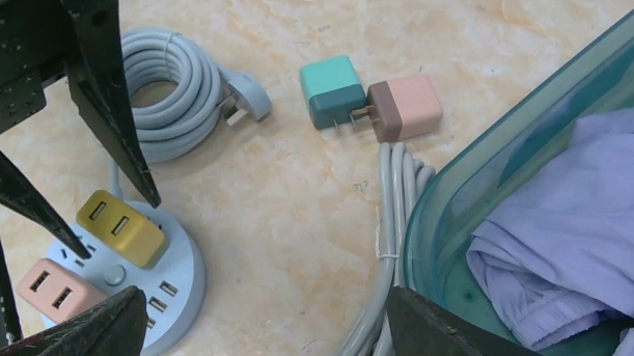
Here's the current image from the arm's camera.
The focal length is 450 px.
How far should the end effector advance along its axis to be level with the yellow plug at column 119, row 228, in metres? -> Around 0.089 metres to go.
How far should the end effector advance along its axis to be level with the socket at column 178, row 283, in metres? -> Around 0.082 metres to go.
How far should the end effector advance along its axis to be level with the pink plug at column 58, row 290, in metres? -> Around 0.056 metres to go.
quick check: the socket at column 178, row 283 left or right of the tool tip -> The socket at column 178, row 283? left.
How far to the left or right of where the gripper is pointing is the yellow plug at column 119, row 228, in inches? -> It's 3.5 inches left.
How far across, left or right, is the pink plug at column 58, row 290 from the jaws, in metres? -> Close to 0.119 metres left.
